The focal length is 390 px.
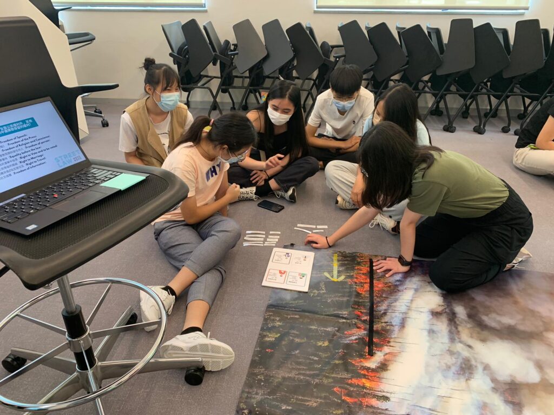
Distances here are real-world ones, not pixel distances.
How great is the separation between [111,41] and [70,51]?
4.36ft

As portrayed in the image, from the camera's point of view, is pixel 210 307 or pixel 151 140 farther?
pixel 151 140

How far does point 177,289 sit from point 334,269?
2.18 feet

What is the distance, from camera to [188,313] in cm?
141

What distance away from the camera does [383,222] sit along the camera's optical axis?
2041 mm

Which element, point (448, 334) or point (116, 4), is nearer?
point (448, 334)

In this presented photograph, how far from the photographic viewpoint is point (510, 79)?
3414 mm

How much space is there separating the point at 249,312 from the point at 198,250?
0.31 m

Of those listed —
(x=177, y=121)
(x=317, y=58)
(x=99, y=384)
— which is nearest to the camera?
(x=99, y=384)

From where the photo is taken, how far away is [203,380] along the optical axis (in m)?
1.24

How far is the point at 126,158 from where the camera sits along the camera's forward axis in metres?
2.09

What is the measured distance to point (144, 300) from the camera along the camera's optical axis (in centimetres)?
142

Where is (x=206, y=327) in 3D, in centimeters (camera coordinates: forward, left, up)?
(144, 26, -44)

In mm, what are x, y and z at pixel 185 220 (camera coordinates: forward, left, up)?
(1714, 399, -58)

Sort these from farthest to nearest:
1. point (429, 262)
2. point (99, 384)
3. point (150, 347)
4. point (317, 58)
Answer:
point (317, 58)
point (429, 262)
point (150, 347)
point (99, 384)

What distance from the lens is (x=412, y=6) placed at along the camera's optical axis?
370cm

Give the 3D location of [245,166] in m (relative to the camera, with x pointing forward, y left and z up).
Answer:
(2.30, 0.18, 0.24)

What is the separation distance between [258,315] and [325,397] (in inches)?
16.1

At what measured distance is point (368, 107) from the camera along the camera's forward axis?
8.07 feet

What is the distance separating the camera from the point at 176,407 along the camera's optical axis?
1163mm

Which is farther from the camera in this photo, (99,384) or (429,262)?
(429,262)

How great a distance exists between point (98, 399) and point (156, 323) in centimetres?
24

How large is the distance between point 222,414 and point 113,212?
2.31 ft
